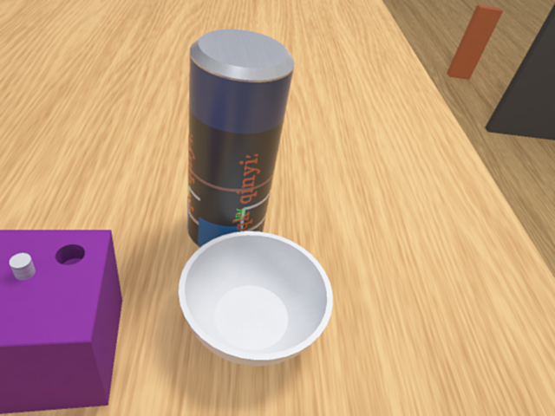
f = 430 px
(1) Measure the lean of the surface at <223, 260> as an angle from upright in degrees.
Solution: 28
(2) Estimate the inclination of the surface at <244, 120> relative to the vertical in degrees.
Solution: 0
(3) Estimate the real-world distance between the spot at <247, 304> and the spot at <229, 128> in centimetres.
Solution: 10.7
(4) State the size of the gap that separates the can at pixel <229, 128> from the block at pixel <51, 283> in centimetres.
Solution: 5.8
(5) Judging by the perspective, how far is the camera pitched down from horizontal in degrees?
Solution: 42
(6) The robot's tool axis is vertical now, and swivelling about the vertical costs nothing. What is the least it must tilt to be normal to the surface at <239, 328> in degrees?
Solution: 0
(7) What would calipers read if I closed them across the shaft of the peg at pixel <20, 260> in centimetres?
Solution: 0.8
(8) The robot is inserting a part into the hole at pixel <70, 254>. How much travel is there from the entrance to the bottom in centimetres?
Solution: 1.0
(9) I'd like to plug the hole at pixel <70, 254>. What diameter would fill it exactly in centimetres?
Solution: 1.3
